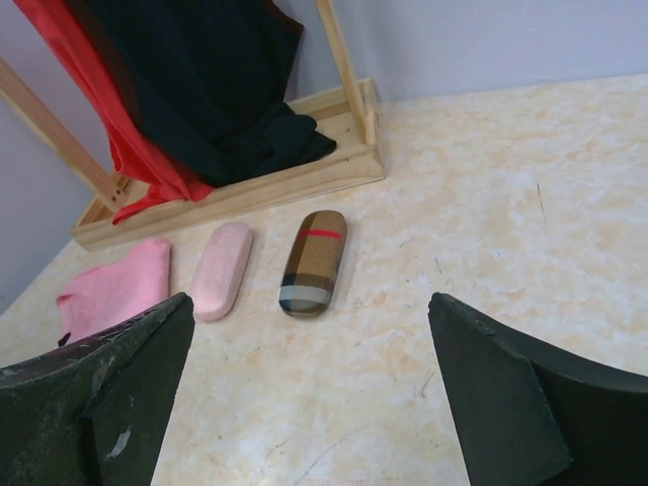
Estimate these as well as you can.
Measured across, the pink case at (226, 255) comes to 6.3 cm.
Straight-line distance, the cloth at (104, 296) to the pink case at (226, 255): 22.1 cm.
